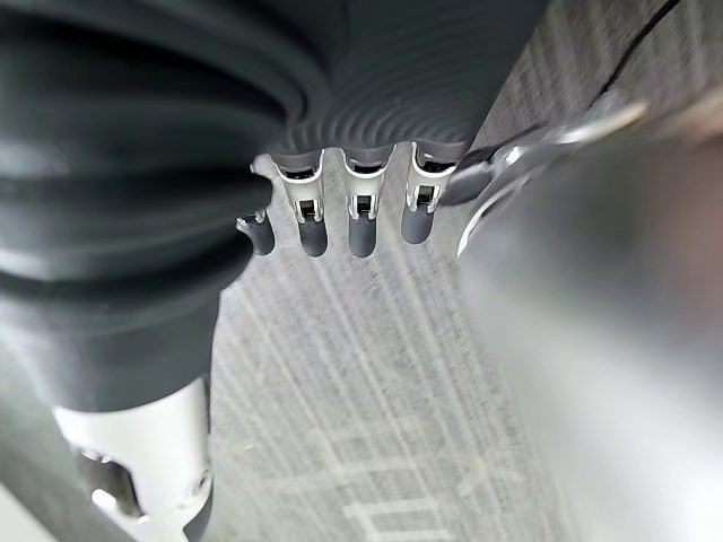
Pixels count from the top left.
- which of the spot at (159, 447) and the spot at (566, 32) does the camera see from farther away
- the spot at (566, 32)
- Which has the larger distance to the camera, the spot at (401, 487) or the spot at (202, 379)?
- the spot at (401, 487)
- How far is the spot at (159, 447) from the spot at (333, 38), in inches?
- 3.2 inches
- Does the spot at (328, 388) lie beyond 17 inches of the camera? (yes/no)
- yes
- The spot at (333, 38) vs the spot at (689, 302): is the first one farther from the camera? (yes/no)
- no
